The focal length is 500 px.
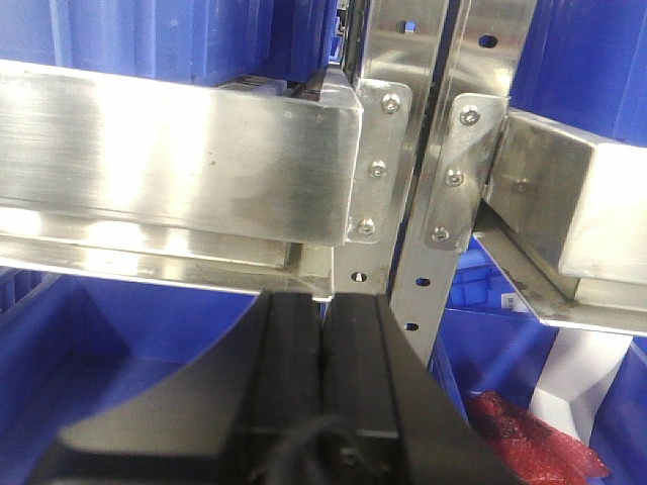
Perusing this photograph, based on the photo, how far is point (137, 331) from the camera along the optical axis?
87.0 cm

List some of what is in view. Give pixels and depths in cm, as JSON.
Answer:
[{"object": "steel rail", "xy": [173, 163], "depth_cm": 23.3}]

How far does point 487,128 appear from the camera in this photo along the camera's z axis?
1.174 feet

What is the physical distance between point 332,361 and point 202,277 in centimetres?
18.6

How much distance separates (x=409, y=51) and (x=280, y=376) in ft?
1.00

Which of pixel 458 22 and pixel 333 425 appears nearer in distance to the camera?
pixel 333 425

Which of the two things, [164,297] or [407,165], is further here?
[164,297]

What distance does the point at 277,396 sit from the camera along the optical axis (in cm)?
7.8

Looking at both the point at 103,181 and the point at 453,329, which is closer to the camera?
the point at 103,181

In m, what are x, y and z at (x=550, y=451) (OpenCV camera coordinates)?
(0.389, 0.376, 0.807)

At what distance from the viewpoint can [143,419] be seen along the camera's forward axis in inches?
2.46

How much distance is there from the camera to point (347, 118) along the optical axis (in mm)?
226

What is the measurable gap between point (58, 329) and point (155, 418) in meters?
0.88

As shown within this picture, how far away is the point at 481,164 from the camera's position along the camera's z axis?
14.50 inches

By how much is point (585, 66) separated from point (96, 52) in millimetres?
344

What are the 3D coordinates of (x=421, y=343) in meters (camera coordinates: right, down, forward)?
(0.101, 0.113, 0.453)

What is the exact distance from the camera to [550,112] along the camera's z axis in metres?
0.39

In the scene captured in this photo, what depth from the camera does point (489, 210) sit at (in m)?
0.40
